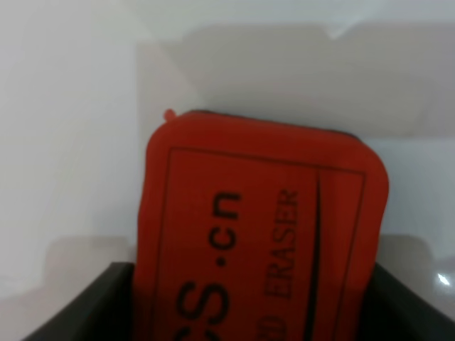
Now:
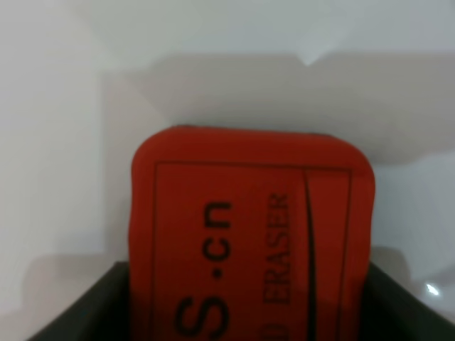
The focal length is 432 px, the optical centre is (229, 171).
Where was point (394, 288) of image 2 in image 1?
on the gripper
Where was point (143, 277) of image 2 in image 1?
moved
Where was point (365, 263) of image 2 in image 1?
on the gripper
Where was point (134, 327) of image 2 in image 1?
on the gripper
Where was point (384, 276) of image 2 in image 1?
on the gripper
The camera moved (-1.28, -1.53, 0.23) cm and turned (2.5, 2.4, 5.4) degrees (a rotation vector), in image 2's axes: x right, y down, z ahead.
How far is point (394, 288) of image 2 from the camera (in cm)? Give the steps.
Same point in image 1: it moves with the camera, so can't triangulate
Depth by eye ≈ 9.6 cm
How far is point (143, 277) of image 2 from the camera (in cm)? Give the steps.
Same point in image 1: it moved, so can't triangulate
Depth by eye ≈ 9.8 cm
